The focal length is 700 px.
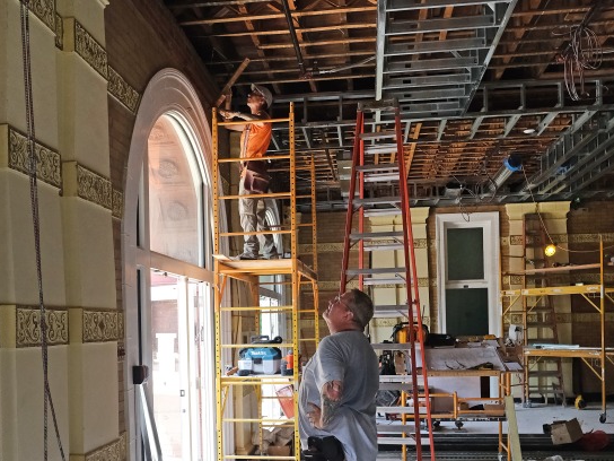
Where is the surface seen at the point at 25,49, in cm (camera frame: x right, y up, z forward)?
(-132, 85, 329)

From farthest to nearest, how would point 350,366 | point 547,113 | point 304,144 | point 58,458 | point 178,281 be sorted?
1. point 304,144
2. point 547,113
3. point 178,281
4. point 350,366
5. point 58,458

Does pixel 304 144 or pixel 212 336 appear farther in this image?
pixel 304 144

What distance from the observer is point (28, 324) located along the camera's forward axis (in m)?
3.26

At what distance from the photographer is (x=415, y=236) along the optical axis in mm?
15370

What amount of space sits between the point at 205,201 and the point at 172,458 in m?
2.74

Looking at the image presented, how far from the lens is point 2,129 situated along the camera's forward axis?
3136mm

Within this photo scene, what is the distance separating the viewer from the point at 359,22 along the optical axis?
6.73 metres

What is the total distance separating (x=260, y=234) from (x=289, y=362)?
1.46 m

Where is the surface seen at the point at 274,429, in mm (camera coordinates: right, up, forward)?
(-428, -2648, 9362)

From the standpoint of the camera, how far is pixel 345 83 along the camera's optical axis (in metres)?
8.67

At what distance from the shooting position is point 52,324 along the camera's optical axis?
3557 mm

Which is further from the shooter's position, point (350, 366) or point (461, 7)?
point (461, 7)

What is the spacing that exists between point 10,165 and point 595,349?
37.9 ft

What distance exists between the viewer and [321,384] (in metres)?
4.07

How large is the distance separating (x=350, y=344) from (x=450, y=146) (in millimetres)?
8034

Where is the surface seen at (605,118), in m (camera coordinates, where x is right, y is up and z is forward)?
(3.79, 1.42, 8.99)

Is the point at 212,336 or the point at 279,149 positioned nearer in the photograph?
the point at 212,336

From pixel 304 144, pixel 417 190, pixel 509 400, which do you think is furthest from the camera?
pixel 417 190

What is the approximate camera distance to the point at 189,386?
7343 mm

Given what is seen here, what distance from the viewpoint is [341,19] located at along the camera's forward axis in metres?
6.68

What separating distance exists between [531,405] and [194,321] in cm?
887

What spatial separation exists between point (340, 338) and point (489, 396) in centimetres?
695
